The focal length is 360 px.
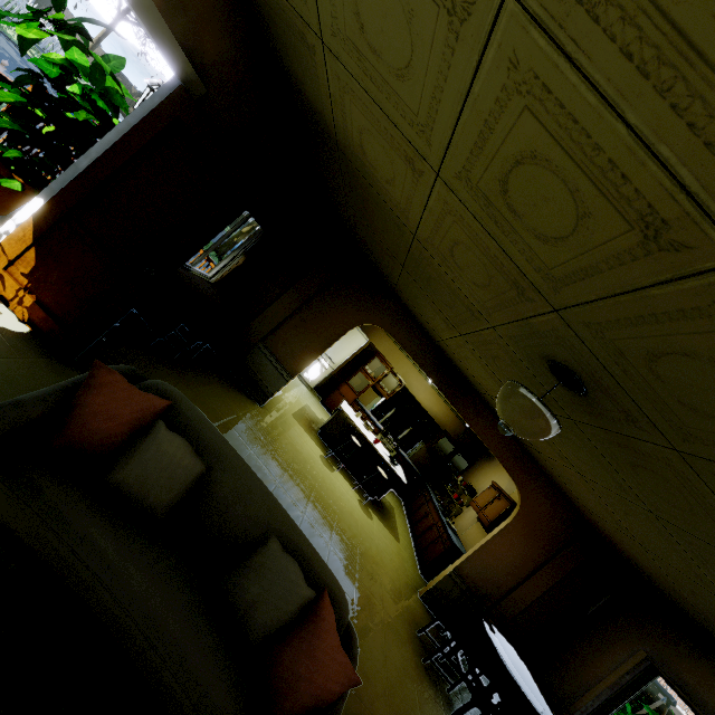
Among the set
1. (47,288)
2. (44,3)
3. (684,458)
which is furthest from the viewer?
(44,3)

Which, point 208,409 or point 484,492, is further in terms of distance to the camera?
point 484,492

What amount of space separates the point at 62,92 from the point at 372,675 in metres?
6.13

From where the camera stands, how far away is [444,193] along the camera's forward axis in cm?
209

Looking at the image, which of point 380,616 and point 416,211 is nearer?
point 416,211

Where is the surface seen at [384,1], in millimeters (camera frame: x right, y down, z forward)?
(108, -1405, 1412)

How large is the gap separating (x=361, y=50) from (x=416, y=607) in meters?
6.40

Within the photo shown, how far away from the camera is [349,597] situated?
391 cm

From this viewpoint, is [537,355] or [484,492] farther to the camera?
[484,492]

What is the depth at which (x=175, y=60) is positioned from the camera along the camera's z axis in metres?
2.48

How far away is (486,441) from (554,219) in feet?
15.9

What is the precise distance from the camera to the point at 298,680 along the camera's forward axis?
1610mm

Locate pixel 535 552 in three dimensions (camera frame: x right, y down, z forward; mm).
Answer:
(2850, 3119, 5719)

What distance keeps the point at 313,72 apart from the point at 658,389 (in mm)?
2780

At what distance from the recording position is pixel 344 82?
2137mm

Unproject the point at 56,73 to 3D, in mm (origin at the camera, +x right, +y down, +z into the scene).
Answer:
(-3140, -2965, 3729)

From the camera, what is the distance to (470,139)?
5.12 ft

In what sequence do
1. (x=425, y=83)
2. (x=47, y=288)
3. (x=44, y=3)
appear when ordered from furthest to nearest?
(x=44, y=3) > (x=47, y=288) > (x=425, y=83)

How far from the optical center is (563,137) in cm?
118

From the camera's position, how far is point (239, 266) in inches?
225

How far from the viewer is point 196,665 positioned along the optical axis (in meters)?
1.48

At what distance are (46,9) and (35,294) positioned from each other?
2.40 meters

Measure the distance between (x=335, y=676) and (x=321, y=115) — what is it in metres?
3.60
